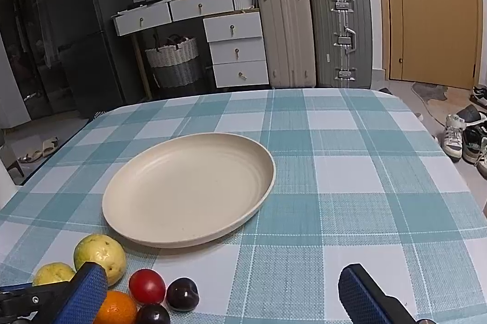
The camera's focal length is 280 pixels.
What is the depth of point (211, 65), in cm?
177.5
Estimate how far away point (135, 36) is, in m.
1.732
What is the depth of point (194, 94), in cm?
184.0
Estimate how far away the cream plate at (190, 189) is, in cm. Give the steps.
True size ~ 19.1 cm
Opposite edges: (105, 218), (274, 162)
Apparent size = sqrt((274 - 105)**2 + (218 - 162)**2) = 178 px
Depth = focal length * true size / apparent size = 280 * 19.1 / 178 = 30.0 cm
